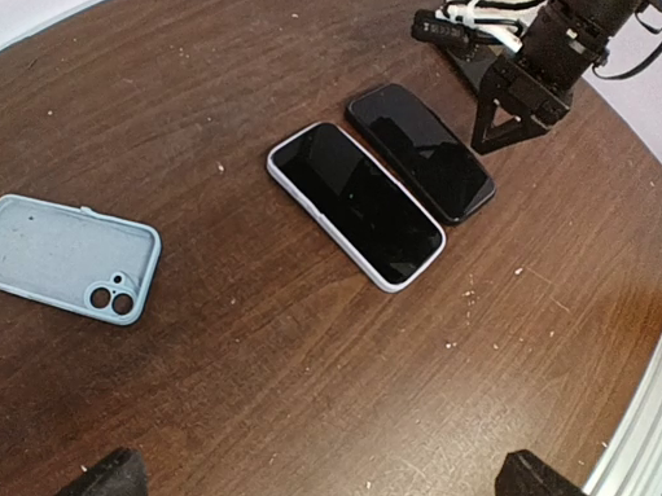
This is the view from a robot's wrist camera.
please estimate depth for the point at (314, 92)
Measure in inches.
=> 15.7 in
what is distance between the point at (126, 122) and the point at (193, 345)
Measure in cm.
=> 20.6 cm
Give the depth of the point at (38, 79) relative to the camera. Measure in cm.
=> 34.4 cm
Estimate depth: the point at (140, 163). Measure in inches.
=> 13.1 in
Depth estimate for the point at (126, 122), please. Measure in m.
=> 0.344 m
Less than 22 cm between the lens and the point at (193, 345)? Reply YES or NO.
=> NO
